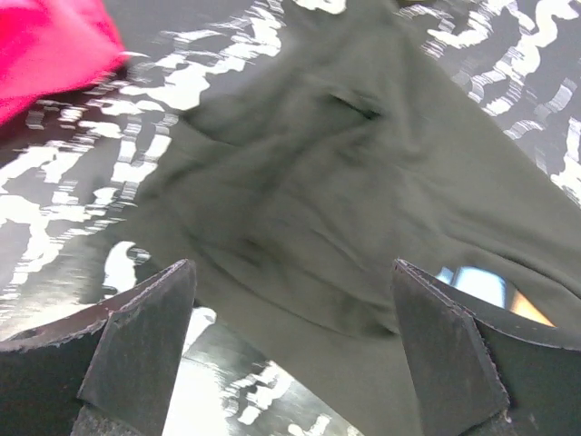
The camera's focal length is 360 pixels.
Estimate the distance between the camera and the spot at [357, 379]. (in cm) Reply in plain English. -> Its depth is about 24.7 cm.
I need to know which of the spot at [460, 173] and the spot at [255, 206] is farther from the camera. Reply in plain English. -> The more distant is the spot at [460, 173].
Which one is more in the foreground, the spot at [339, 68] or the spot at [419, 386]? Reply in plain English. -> The spot at [419, 386] is the nearer one.
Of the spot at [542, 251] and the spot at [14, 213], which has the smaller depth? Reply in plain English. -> The spot at [14, 213], it seems.
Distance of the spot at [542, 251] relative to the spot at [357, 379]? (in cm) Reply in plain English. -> Straight line: 18.1 cm.
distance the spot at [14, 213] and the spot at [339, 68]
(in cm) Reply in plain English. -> About 25.0 cm, straight-line.
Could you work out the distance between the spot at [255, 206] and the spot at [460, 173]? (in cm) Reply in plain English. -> That's roughly 16.7 cm.
